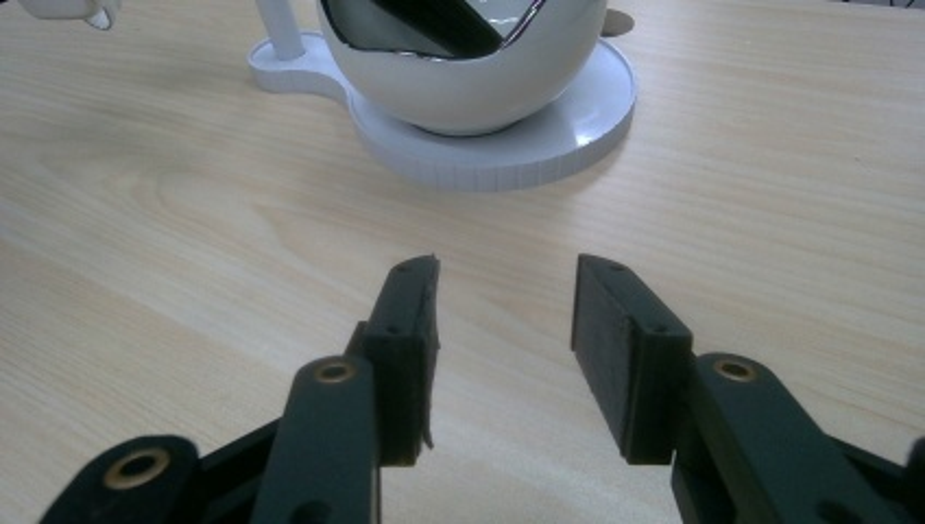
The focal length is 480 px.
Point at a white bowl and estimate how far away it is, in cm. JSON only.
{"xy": [457, 92], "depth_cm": 19.8}
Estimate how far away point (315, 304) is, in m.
0.201
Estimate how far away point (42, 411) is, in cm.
17.9
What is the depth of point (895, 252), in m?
0.193
